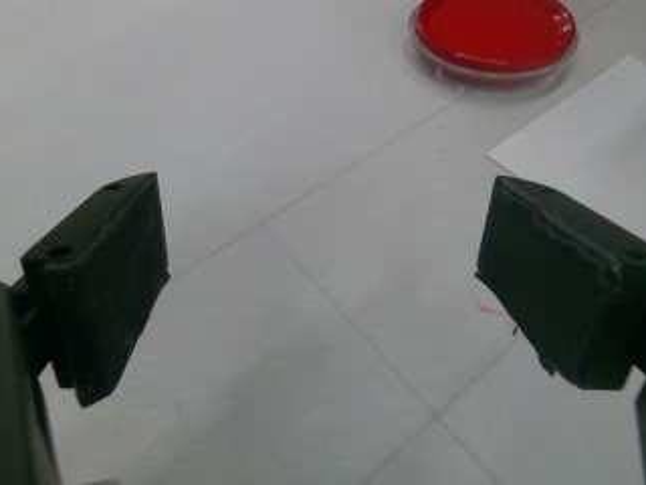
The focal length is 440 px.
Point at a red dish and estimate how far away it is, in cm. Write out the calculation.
Pixel: (491, 35)
Endpoints: (416, 42), (576, 42)
Span in pixels = 576 − 416 = 160 px
True span ≈ 7.3 cm
Depth = focal length × true span ÷ span in pixels = 440 × 7.3 ÷ 160 = 20.1 cm
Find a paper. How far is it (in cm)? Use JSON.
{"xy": [634, 130], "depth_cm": 18.9}
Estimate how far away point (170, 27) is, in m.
0.26
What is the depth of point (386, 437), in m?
0.13
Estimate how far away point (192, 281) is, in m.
0.16
